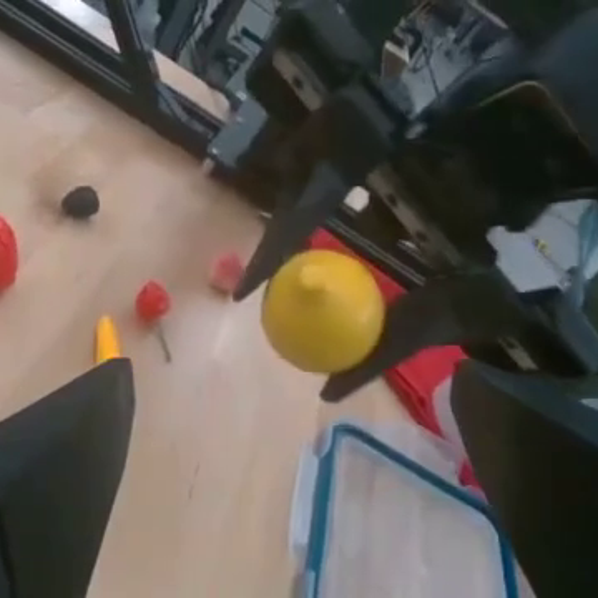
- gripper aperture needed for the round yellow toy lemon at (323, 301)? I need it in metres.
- 0.042 meters
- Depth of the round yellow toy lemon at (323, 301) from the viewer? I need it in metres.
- 0.182 meters
